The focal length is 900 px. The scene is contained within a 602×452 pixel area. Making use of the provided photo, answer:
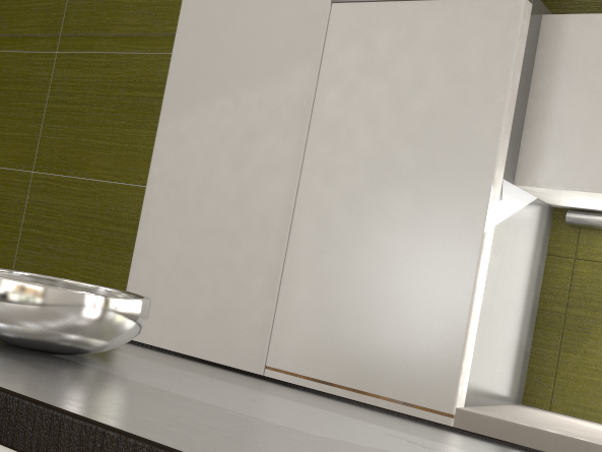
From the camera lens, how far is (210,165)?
258 cm

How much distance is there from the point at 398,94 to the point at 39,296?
4.21 feet

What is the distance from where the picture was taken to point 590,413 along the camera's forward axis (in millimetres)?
2392

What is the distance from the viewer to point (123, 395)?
3.59 feet

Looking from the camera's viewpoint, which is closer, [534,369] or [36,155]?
[534,369]

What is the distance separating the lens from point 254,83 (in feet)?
8.32

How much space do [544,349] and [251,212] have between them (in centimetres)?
88

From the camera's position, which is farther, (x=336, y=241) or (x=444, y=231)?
(x=336, y=241)

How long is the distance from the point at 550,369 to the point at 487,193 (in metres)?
0.61

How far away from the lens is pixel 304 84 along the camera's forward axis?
8.03 feet

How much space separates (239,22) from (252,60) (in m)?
0.13

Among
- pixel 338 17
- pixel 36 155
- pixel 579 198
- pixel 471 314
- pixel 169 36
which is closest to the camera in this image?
pixel 471 314

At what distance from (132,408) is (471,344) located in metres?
1.26

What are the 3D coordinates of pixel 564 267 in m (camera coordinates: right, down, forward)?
(0.71, 0.11, 2.48)

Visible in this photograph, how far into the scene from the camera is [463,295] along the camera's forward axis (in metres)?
2.12

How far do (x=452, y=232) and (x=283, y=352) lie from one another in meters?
0.55

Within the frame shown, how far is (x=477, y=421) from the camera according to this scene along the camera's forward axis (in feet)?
6.78

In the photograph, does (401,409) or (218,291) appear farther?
(218,291)

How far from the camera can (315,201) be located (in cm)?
238

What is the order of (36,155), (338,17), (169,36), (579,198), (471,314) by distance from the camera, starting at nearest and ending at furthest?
(471,314) < (579,198) < (338,17) < (169,36) < (36,155)

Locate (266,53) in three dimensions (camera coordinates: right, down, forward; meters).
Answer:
(-0.10, -0.49, 2.53)

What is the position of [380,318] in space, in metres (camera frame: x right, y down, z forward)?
(0.19, 0.23, 2.23)

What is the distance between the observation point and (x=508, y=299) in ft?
7.55
